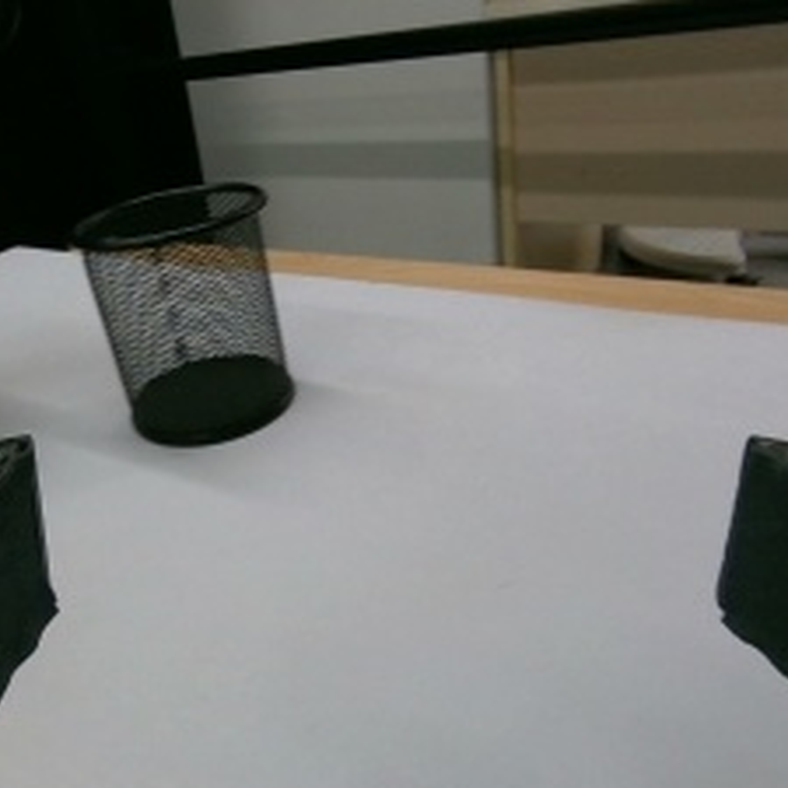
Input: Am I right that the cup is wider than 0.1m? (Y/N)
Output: N
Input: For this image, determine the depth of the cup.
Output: 0.302m
